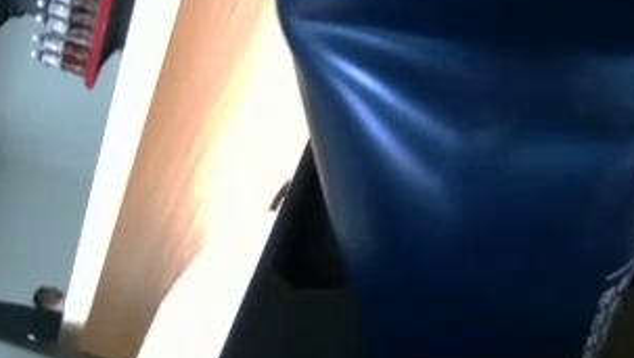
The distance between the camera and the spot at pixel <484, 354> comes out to 6.4 centimetres.
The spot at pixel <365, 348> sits 6.8 centimetres from the camera.
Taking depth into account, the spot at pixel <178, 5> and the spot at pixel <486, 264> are 29.7 centimetres apart.
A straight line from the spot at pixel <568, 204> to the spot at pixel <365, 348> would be 2.6 centimetres long.
